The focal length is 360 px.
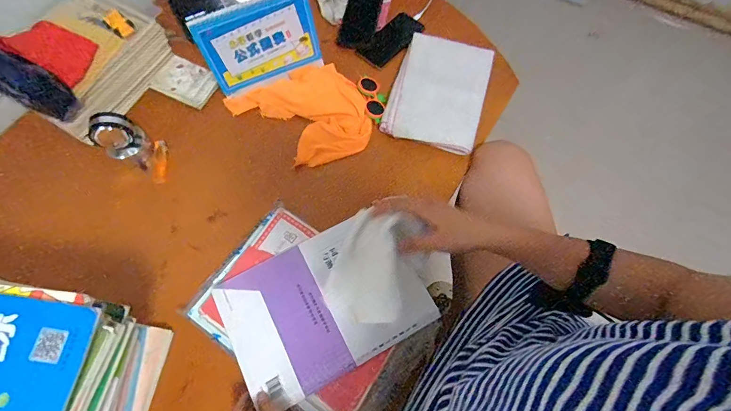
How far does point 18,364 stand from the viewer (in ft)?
1.133

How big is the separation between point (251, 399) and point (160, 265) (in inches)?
11.04

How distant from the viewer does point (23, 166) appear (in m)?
0.694

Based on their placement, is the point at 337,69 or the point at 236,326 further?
the point at 337,69

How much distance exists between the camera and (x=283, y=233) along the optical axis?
599 millimetres

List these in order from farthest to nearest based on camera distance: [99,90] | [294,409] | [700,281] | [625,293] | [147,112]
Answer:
[147,112], [99,90], [294,409], [625,293], [700,281]

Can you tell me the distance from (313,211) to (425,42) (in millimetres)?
401

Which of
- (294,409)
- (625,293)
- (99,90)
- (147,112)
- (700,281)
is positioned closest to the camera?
(700,281)

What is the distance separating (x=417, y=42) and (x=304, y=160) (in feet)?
1.074

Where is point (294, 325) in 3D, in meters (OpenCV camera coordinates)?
(-0.107, 0.180, 0.539)

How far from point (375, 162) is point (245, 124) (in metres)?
0.263

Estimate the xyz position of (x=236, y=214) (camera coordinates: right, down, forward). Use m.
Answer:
(-0.236, 0.016, 0.654)

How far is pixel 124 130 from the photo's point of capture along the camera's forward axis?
0.641 meters

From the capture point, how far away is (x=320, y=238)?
576mm

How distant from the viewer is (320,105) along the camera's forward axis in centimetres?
69.6

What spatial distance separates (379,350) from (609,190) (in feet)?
1.666

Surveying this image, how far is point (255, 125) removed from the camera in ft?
2.282

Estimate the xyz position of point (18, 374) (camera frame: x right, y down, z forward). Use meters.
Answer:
(-0.332, 0.161, 0.343)

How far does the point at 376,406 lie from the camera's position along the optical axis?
0.519 meters

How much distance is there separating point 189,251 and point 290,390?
0.296 meters

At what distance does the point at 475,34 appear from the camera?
80.9cm

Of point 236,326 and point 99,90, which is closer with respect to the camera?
point 236,326
